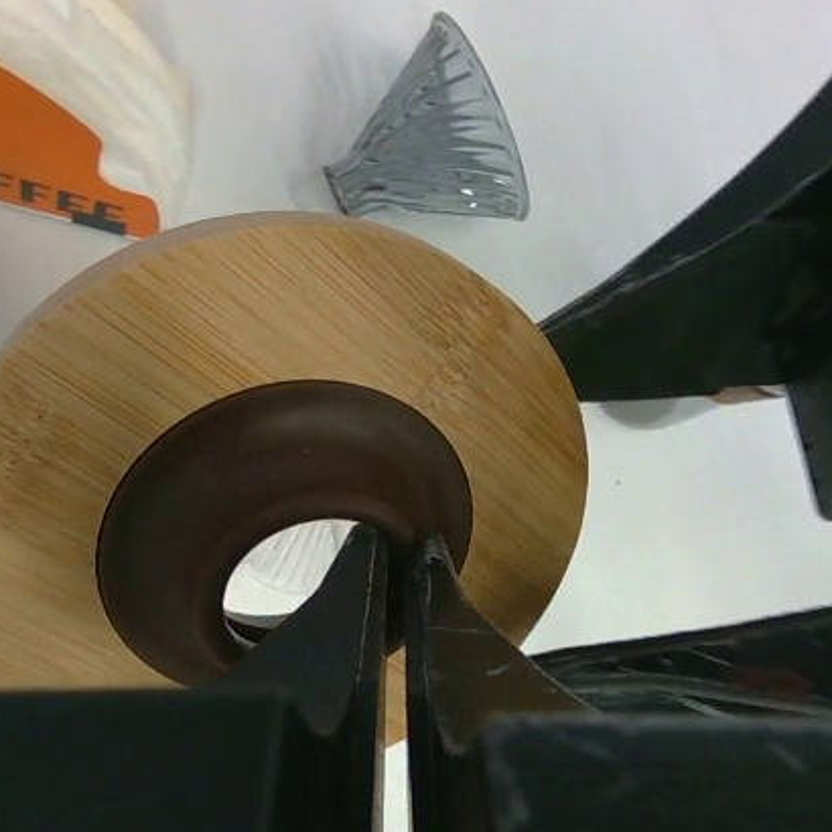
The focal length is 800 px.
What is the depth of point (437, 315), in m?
0.130
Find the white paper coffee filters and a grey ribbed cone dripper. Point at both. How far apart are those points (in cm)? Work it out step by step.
White paper coffee filters: at (76, 53), depth ≈ 28.6 cm
Grey ribbed cone dripper: at (431, 136), depth ≈ 38.5 cm
Difference across the image ≈ 13.5 cm
Depth difference = 38.5 − 28.6 = 9.9 cm
Straight-line distance = √(difference across the image² + depth difference²) = √(13.5² + 9.9²) = 16.7 cm
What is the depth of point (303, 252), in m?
0.119
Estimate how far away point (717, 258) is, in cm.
15.5
